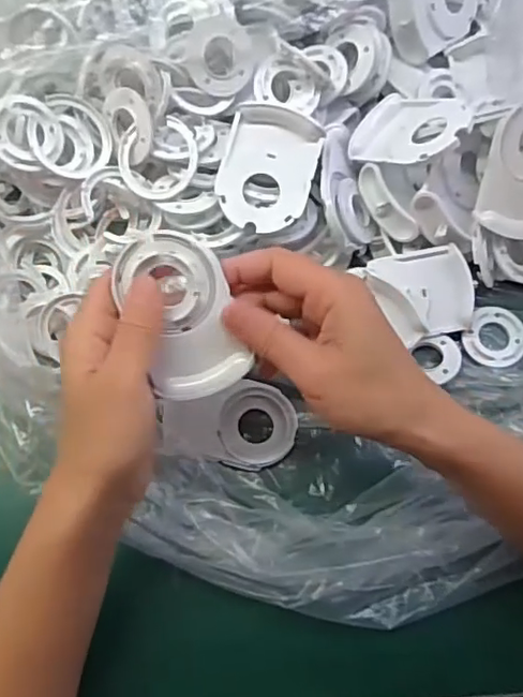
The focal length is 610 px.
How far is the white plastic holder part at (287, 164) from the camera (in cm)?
39.4
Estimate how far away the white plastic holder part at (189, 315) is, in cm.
31.3
